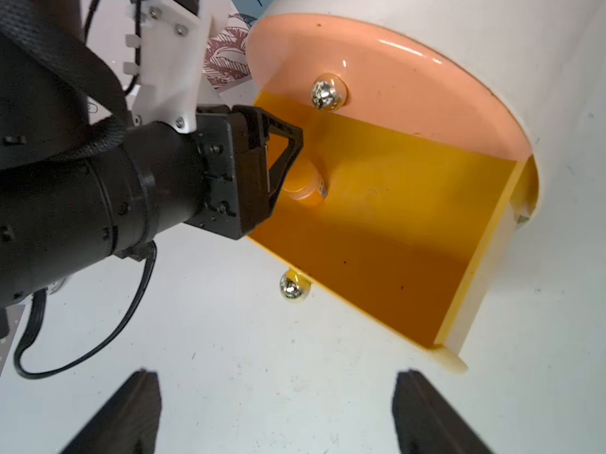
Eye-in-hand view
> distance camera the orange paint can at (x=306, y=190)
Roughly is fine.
32 cm
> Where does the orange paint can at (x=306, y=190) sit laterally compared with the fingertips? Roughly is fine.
right 3 cm
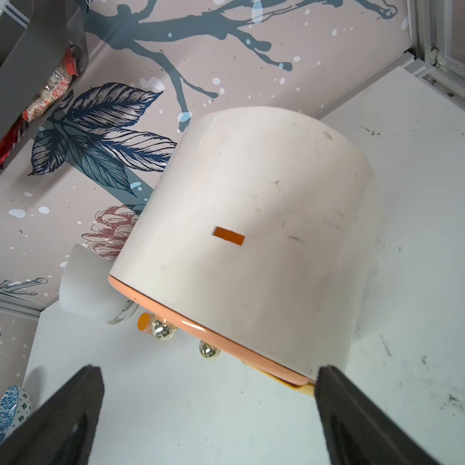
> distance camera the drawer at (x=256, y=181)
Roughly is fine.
19 cm
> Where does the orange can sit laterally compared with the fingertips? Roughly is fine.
left 12 cm
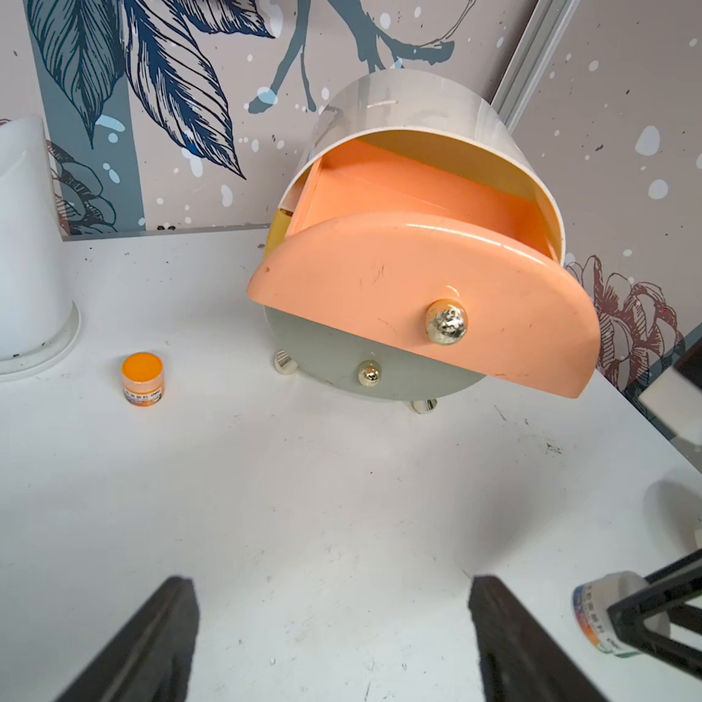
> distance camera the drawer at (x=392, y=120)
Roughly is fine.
27 cm
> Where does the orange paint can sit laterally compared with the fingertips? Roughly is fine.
left 16 cm
